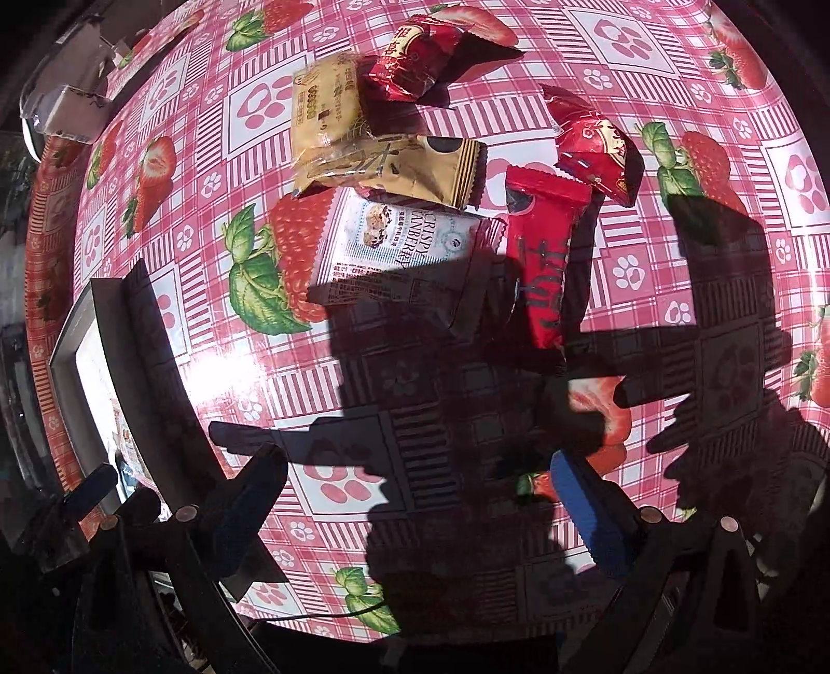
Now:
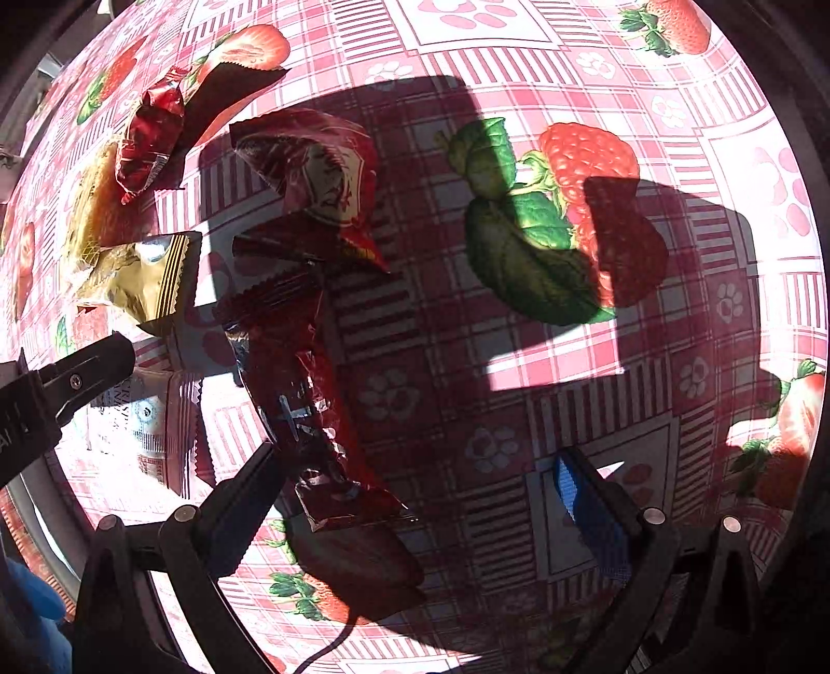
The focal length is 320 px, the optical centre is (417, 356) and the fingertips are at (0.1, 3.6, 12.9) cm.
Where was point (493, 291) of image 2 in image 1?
[673, 219]
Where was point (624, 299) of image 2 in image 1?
[730, 237]
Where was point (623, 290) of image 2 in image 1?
[729, 232]
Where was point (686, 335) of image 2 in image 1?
[761, 265]
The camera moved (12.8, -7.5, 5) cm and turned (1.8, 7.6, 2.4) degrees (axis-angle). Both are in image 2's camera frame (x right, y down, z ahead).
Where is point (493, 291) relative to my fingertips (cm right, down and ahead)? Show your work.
In image 1: (673, 219)
Lens distortion: too large to triangulate
Depth ≈ 11.2 cm
Right of the camera = (x - centre x) * depth / focal length = (493 - 417) * 11.2 / 320 = 2.7 cm
Down from the camera = (y - centre y) * depth / focal length = (291 - 356) * 11.2 / 320 = -2.3 cm
Offset = (right, down, depth) - fingertips = (2.7, -2.3, 11.2) - (0.1, 3.6, 12.9) = (2.6, -5.9, -1.7) cm
Is that point where the fingertips would close? no
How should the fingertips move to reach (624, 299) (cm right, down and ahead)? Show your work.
In image 1: (730, 237)
Lens distortion: too large to triangulate
Depth ≈ 12.3 cm
Right of the camera ≈ 9.5 cm
Down from the camera ≈ -2.6 cm
Offset = (right, down, depth) - fingertips = (9.5, -2.6, 12.3) - (0.1, 3.6, 12.9) = (9.4, -6.2, -0.6) cm
Is that point where the fingertips would close? no
